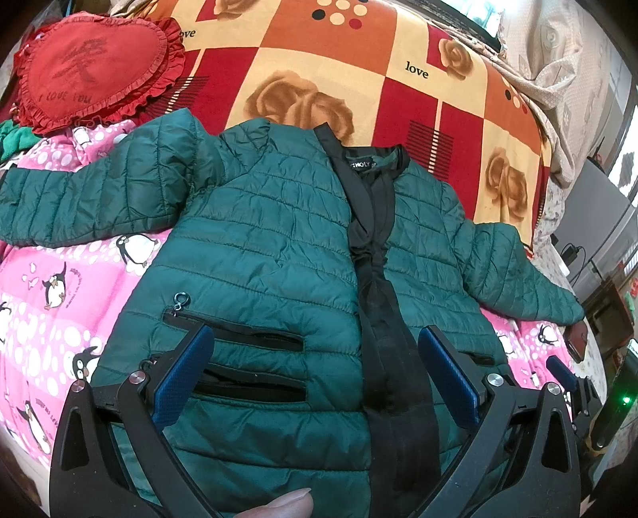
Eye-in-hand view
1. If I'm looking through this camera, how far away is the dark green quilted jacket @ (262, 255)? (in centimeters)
Roughly 23.9 cm from the viewpoint.
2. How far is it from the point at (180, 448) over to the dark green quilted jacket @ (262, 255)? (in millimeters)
About 186 mm.
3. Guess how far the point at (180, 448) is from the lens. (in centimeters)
About 10.3 cm from the camera.
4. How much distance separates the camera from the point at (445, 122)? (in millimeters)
Somewhere near 410 mm.
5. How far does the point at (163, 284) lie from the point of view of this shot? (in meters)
The camera is 0.176 m from the point at (163, 284).
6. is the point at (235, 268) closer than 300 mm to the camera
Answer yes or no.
Yes
